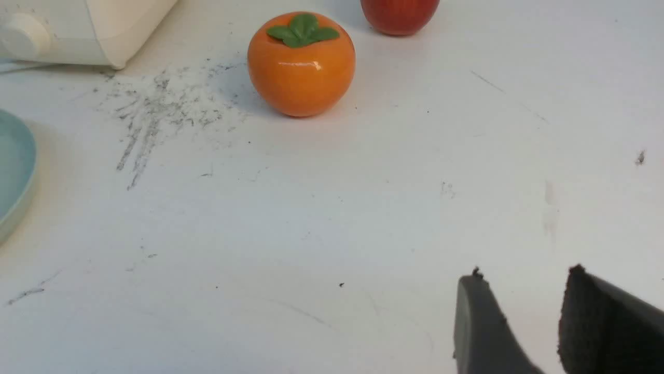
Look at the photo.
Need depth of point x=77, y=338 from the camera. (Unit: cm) 23 cm
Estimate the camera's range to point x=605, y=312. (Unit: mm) 90 mm
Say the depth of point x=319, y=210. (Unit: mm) 292 mm
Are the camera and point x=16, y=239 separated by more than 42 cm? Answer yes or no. No
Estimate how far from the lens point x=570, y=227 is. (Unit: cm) 29 cm
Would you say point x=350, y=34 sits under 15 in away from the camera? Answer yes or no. No
